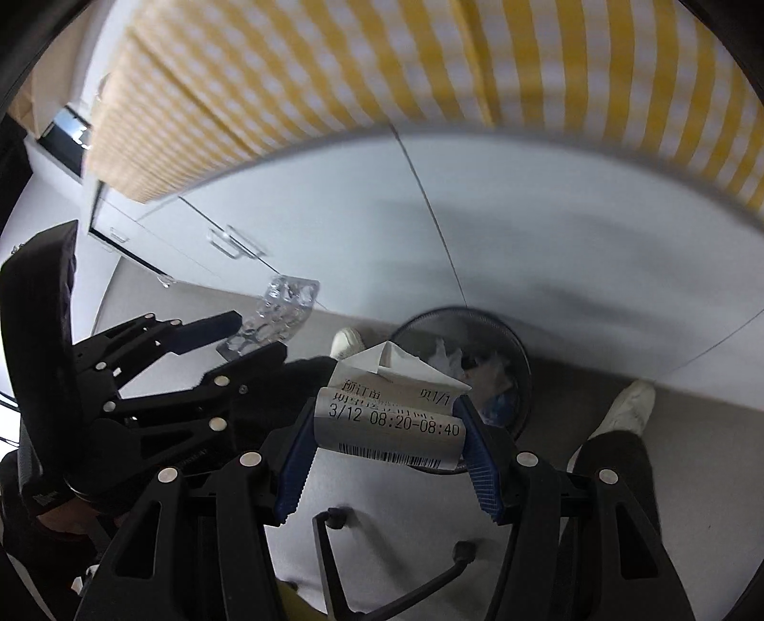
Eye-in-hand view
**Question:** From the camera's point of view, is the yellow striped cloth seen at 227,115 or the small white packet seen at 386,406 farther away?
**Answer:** The yellow striped cloth

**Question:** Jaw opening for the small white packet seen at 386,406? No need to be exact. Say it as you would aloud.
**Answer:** Five centimetres

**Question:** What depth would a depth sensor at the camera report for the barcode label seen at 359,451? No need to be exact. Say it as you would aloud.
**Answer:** Ten centimetres

